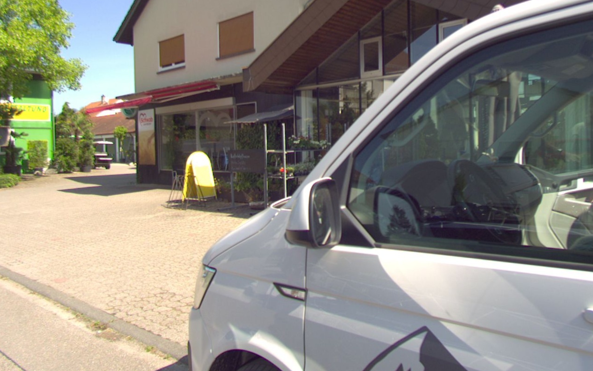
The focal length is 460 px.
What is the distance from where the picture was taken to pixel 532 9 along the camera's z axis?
104 cm

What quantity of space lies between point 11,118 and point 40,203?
11984mm

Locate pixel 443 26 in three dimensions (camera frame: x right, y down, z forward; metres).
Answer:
(0.37, -0.39, 1.15)

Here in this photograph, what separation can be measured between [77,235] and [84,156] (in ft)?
69.6

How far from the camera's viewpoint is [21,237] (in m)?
9.29

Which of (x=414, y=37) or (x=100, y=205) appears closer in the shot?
(x=414, y=37)

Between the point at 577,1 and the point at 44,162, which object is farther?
the point at 44,162

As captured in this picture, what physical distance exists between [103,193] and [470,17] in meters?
19.7

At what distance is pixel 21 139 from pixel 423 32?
29.0 meters

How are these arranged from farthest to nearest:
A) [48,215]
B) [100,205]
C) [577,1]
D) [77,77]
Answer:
1. [77,77]
2. [100,205]
3. [48,215]
4. [577,1]

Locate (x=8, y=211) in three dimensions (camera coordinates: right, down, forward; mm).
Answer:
(-8616, 716, 14242)

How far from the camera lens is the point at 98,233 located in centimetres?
940

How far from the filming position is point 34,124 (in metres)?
27.3

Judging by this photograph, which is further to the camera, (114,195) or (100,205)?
(114,195)

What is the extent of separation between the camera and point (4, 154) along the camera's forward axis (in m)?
24.9

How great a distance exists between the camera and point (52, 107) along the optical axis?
91.8ft

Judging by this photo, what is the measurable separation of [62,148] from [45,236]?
65.0 feet

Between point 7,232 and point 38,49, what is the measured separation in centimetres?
1008

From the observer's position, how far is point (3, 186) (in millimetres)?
20223

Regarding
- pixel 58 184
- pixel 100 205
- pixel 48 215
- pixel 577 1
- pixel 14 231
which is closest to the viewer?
pixel 577 1

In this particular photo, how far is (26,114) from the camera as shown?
27.0 meters

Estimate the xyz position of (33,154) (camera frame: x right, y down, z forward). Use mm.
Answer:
(-14763, -1723, 26482)

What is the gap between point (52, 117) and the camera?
2798 cm
